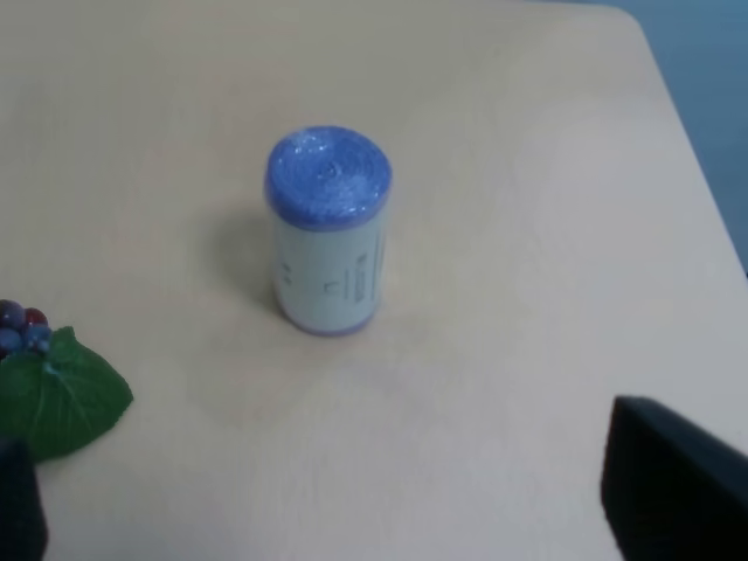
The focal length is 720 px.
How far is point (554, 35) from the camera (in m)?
0.59
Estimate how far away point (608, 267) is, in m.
0.46
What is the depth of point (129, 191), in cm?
46.9
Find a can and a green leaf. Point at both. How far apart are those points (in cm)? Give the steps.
Can: at (329, 178), depth ~ 34.0 cm
Green leaf: at (63, 397), depth ~ 35.4 cm
Difference in the image plane ~ 16.8 cm
Depth difference = 35.4 - 34.0 = 1.4 cm
Total distance = sqrt(difference in the image plane**2 + depth difference**2) = sqrt(16.8**2 + 1.4**2) = 16.9 cm
